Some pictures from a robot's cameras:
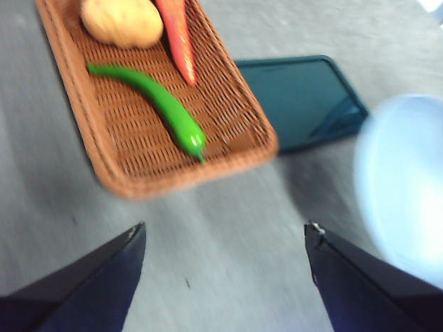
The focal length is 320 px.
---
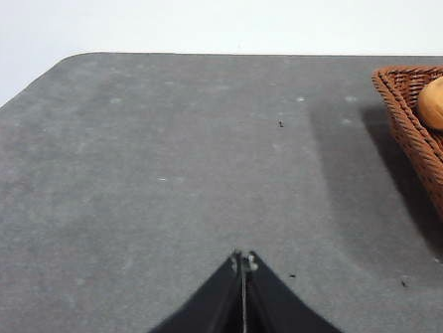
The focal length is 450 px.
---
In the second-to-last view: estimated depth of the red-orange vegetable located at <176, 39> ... 15.9 inches
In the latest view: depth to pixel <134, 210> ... 14.3 inches
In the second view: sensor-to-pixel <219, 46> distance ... 28.7 inches
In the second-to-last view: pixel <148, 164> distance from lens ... 13.9 inches
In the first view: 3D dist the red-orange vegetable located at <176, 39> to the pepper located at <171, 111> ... 4.2 inches
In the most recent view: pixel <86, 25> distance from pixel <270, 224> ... 20.7 inches
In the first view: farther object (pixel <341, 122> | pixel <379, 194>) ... pixel <341, 122>
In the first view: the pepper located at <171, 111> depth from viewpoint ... 14.2 inches
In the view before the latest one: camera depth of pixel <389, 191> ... 13.3 inches
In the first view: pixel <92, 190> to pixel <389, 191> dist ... 12.1 inches
